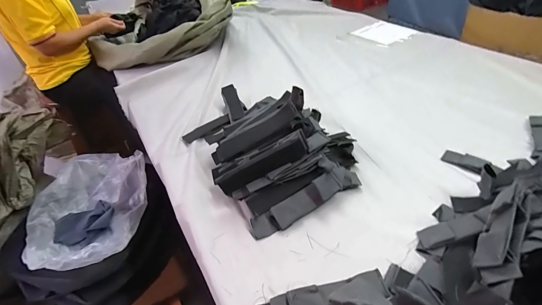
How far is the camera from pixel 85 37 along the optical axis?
1.337m

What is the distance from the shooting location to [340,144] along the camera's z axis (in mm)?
680

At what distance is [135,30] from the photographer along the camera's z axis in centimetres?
151.3

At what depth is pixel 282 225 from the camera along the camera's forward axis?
0.557m

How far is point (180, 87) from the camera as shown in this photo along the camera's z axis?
107.5 centimetres

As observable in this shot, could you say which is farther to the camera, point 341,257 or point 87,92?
point 87,92

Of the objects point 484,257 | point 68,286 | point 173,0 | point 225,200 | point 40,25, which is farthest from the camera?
point 173,0

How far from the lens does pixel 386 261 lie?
0.499m

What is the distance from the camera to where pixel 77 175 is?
1021mm

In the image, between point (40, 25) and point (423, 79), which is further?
point (40, 25)

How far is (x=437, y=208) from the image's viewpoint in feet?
1.881

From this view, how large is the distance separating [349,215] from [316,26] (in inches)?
45.50

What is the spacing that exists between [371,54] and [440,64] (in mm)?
254

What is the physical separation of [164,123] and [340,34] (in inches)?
35.82

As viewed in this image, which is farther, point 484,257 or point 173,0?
point 173,0

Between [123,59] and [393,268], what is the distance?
1.246 meters

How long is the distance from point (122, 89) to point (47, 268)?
1.923 ft

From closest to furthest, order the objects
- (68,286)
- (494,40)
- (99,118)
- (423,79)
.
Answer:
(68,286) < (423,79) < (99,118) < (494,40)

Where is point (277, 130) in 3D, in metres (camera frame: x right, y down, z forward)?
(0.014, -0.046, 0.613)

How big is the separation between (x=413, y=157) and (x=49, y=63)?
4.728 ft

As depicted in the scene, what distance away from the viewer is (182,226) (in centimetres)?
59.4

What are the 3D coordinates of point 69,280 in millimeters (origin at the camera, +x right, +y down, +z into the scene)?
(-557, 353, 813)

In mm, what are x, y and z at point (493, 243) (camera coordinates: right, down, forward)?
(304, 125, 402)
